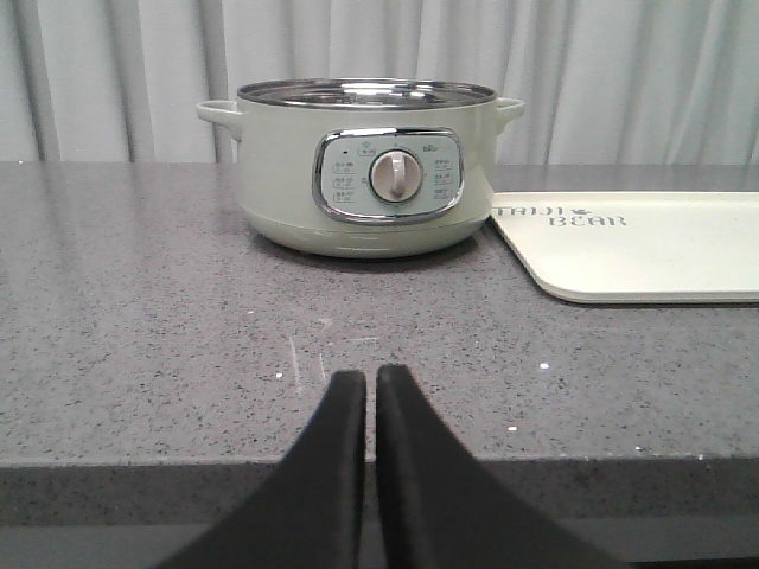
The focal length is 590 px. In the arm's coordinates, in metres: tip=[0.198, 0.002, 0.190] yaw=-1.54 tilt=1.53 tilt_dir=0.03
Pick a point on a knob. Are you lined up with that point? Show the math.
Knob: pixel (396, 171)
Spot straight below the gripper: (366, 405)
Gap right in the picture ≈ 0.028 m
Gap up in the picture ≈ 0.329 m
Picture right, in the arm's axes = (cos(yaw), sin(yaw)) = (cos(-1.54), sin(-1.54)) = (0.031, -1.000)
Picture up, in the arm's axes = (-sin(yaw), cos(yaw)) = (1.000, 0.031)
Move = gap right × picture right + gap up × picture up = 0.028 × (0.031, -1.000) + 0.329 × (1.000, 0.031) = (0.330, -0.018) m
Target = tip + move = (0.198, 0.002) + (0.330, -0.018) = (0.528, -0.016) m
Distance to move = √(0.330² + (-0.018)²) = 0.330 m
Lined up (within 0.02 m)? 0.330 ≥ 0.02, so no
